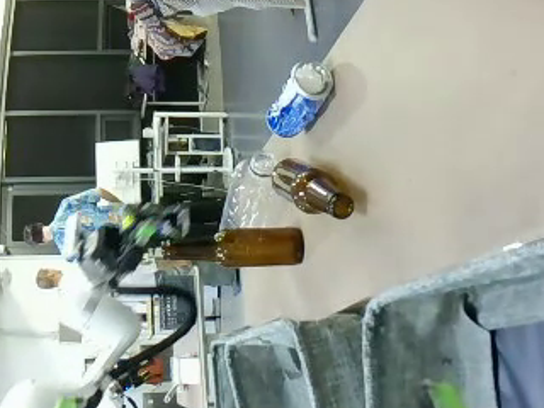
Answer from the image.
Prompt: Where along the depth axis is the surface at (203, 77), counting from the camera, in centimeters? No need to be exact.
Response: I'd say 556 cm.

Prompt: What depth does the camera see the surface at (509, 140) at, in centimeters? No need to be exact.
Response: Depth: 39 cm.

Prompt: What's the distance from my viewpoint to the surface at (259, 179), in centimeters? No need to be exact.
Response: About 107 cm.

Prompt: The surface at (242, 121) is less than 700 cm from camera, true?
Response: yes

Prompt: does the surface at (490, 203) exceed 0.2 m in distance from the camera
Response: yes

